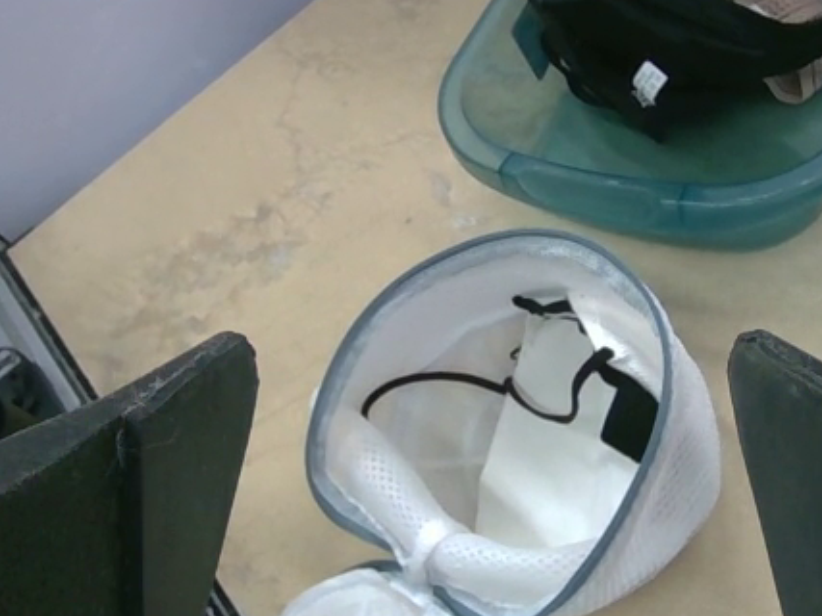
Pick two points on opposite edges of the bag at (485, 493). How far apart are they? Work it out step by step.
Real span ≈ 16.0 cm
Endpoints: (306, 447), (684, 545)
Apparent span = √((684 - 306)² + (545 - 447)²) = 390 px
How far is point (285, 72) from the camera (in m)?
0.710
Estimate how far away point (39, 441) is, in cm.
9.3
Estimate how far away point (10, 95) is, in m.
0.677
